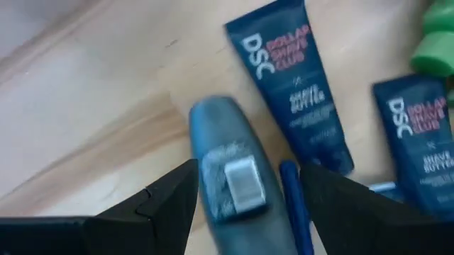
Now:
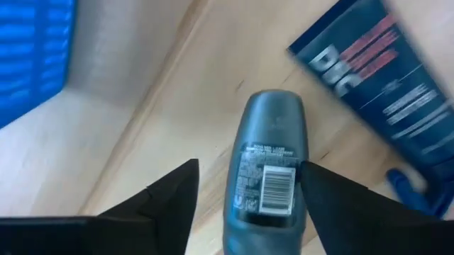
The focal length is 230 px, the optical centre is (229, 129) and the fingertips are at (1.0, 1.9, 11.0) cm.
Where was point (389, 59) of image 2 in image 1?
[300, 59]
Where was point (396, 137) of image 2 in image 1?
[292, 125]
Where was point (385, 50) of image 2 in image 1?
[299, 52]
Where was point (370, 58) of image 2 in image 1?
[287, 54]
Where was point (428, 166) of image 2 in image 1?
[309, 155]
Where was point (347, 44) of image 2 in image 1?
[271, 37]
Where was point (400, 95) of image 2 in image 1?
[300, 89]
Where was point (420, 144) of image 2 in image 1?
[307, 134]
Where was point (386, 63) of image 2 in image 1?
[297, 62]
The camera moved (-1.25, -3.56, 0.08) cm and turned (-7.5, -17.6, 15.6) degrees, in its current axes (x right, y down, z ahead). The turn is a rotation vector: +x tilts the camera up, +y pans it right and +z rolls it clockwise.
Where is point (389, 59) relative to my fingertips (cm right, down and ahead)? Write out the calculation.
Match in image 1: (300, 59)
Lens distortion: small
With the camera's turn undone = (300, 59) rotated by (7.5, 17.6, -15.6) degrees = (363, -20)
Disparity in y = -20 − 59 = -79 px
Pixels from centre = -20 − 129 = -149 px
Depth = (focal length × move down − pixels from centre × move ahead) ÷ disparity = (230 × (-3.56) − (-149) × 0.08) ÷ (-79) = (-818.8 − (-11.92)) ÷ (-79) = -806.88 ÷ (-79) = 10.2 cm
Right of the camera = (x − centre x) × depth ÷ focal length = (389 − 229) × 10.2 ÷ 230 = 7.1 cm
Down from the camera = (y − centre y) × depth ÷ focal length = (59 − 129) × 10.2 ÷ 230 = -3.1 cm
From the fingertips = (right, down, depth) − fingertips = (7.1, -3.1, 10.2) − (1.0, 1.9, 11.0) = (6.1, -5.0, -0.8) cm
If I closed now, would that point be between the fingertips? no
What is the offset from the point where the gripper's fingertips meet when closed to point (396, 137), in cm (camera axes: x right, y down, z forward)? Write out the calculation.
Match in image 1: (292, 125)
Lens distortion: small
With the camera's turn undone = (292, 125) rotated by (7.5, 17.6, -15.6) degrees = (370, 62)
Disparity in y = 62 − 137 = -75 px
Pixels from centre = 62 − 129 = -67 px
Depth = (focal length × move down − pixels from centre × move ahead) ÷ disparity = (230 × (-3.56) − (-67) × 0.08) ÷ (-75) = (-818.8 − (-5.36)) ÷ (-75) = -813.44 ÷ (-75) = 10.8 cm
Right of the camera = (x − centre x) × depth ÷ focal length = (396 − 229) × 10.8 ÷ 230 = 7.8 cm
Down from the camera = (y − centre y) × depth ÷ focal length = (137 − 129) × 10.8 ÷ 230 = 0.4 cm
From the fingertips = (right, down, depth) − fingertips = (7.8, 0.4, 10.8) − (1.0, 1.9, 11.0) = (6.8, -1.5, -0.2) cm
If I closed now, would that point be between the fingertips? no
